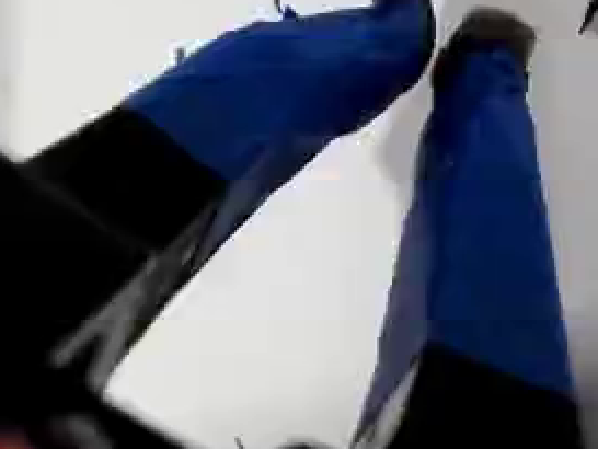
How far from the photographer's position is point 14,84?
24.4 cm

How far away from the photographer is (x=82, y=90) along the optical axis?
233 millimetres

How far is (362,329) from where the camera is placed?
0.687ft

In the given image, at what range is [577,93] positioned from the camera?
0.170 m

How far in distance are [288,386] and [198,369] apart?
23mm

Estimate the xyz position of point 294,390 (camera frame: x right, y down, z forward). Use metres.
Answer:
(-0.001, 0.033, 0.224)

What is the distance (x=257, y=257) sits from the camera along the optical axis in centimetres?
22.0

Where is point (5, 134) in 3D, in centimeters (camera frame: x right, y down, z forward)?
(-6.5, -2.1, 25.0)

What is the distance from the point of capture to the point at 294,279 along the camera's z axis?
21.6 cm

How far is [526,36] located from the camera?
0.563 feet

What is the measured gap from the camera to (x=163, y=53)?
21.7 cm

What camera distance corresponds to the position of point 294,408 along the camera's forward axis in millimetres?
225

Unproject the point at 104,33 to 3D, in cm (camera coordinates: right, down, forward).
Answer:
(-4.0, -3.9, 22.5)
